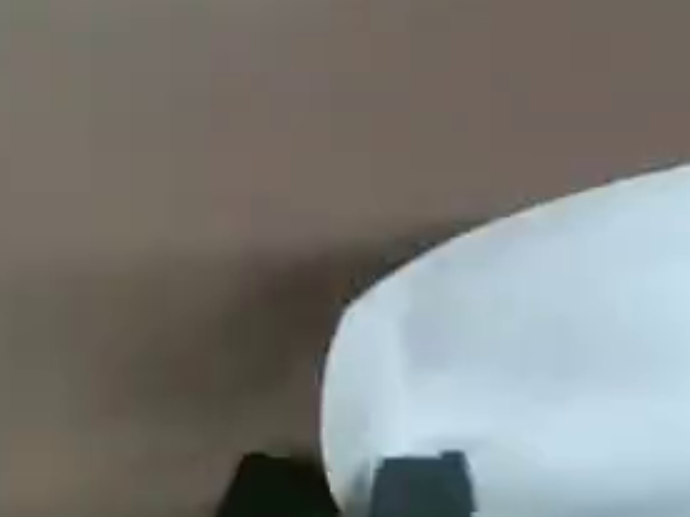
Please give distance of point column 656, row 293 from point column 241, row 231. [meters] 0.079
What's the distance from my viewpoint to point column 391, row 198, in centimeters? 18.4
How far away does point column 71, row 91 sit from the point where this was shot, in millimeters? 178
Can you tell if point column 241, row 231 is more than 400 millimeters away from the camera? no
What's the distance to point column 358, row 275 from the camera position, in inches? 7.3
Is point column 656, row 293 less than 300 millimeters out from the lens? yes
